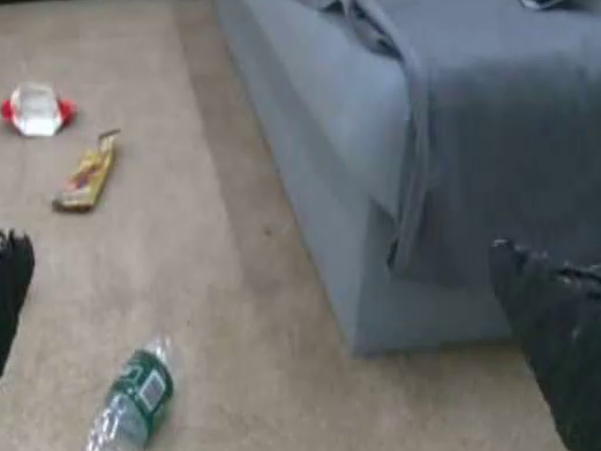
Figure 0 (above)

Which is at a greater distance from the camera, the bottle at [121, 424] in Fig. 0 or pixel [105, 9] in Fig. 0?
pixel [105, 9] in Fig. 0
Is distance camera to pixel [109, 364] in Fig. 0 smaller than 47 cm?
no
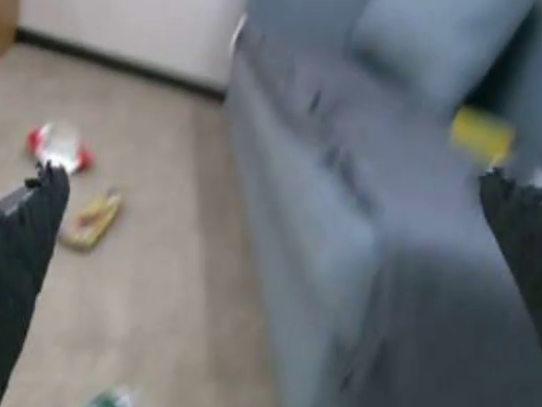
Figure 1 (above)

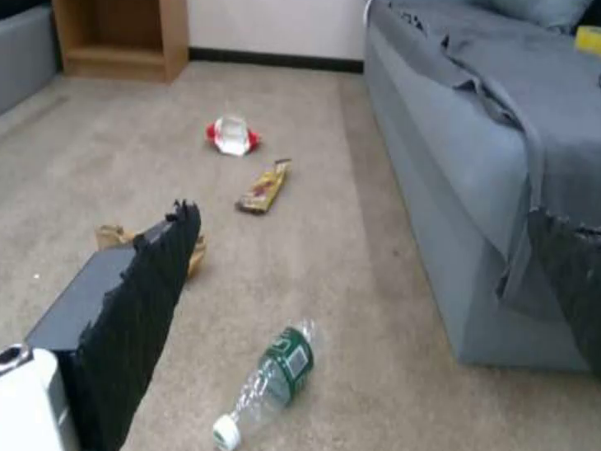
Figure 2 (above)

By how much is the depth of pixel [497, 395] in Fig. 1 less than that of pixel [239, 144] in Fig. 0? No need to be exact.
51 cm
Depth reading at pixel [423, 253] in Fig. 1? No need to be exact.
58 cm
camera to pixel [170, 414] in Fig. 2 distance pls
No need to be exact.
56 cm
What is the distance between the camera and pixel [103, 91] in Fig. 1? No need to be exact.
170 cm
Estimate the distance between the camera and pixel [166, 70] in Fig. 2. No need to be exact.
162 cm
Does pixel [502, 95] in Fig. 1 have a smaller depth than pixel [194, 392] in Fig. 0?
no
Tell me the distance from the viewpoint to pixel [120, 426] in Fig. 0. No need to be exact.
58 cm
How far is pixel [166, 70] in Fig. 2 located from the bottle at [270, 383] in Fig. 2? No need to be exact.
133 cm
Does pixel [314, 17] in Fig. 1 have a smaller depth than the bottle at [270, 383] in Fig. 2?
no
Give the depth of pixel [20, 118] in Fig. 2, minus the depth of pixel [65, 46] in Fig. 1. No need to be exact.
-61 cm
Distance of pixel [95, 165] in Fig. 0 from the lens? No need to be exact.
102 cm
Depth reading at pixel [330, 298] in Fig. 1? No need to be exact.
63 cm
